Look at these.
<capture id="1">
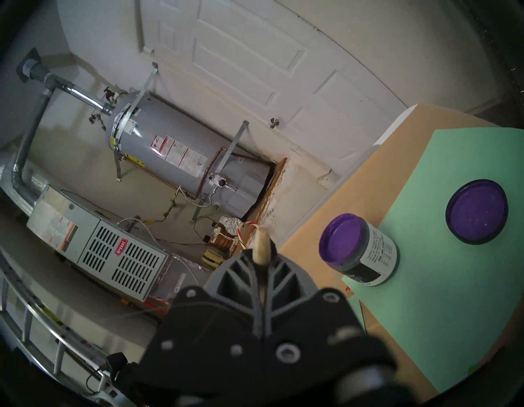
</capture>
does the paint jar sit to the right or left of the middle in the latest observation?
Right.
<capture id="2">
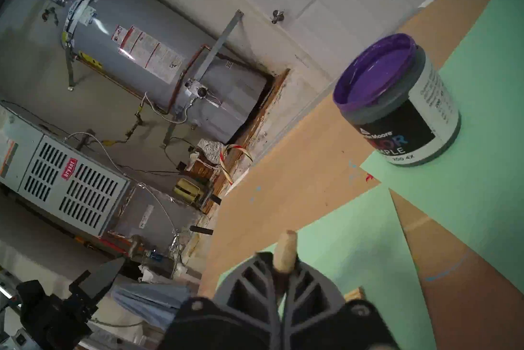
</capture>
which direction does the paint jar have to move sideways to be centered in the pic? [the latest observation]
Left.
